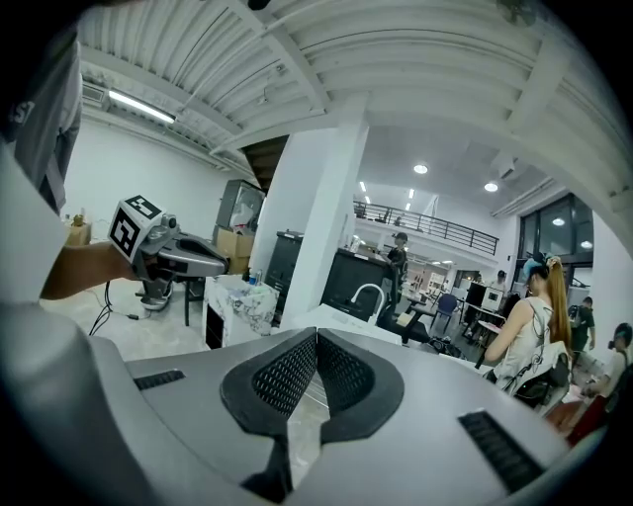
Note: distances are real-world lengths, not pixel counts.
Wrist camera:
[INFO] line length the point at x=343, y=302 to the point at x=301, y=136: 2.04 metres.
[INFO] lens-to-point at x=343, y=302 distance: 1.41 metres.
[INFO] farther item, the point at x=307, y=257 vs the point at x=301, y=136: The point at x=301, y=136.
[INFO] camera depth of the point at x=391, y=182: 5.09 metres.
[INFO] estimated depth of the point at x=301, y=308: 1.12 metres.
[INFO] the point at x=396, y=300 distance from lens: 1.34 metres.
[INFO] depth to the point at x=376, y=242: 5.79 metres.
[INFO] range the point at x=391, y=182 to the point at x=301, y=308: 5.87 metres.
